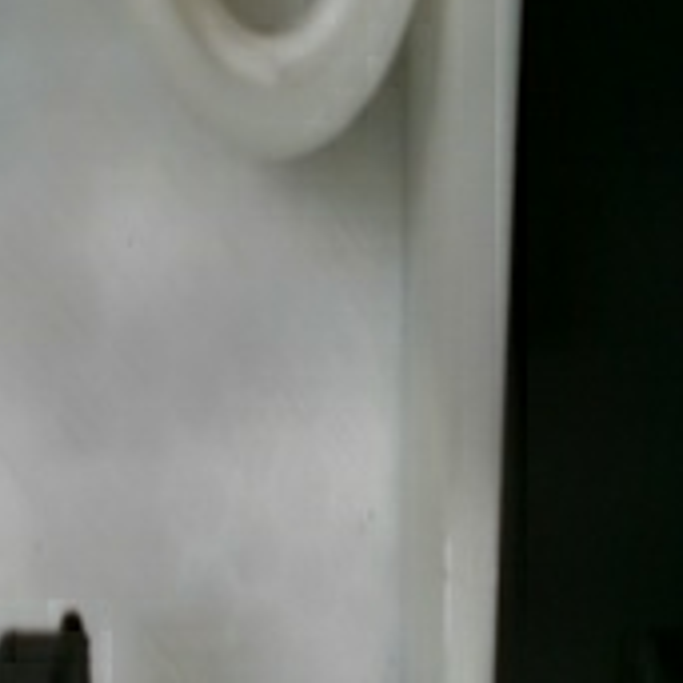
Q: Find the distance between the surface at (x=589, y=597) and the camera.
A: 10.1 cm
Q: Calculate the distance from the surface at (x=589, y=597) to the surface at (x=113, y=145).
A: 8.3 cm
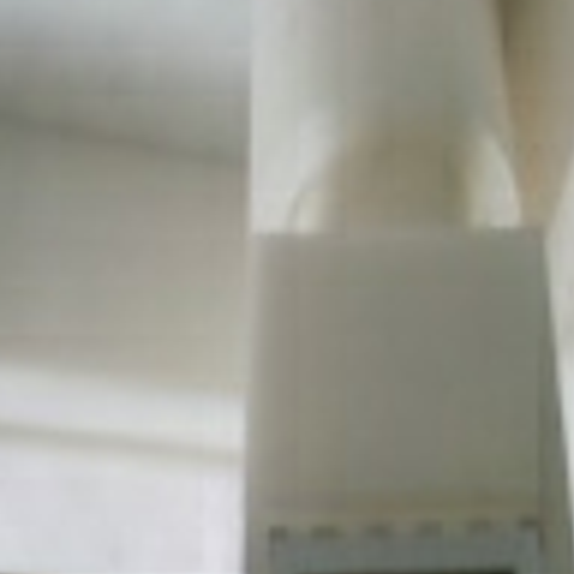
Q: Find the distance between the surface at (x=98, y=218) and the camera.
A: 13.4 cm
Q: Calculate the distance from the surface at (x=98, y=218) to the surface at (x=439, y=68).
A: 5.2 cm
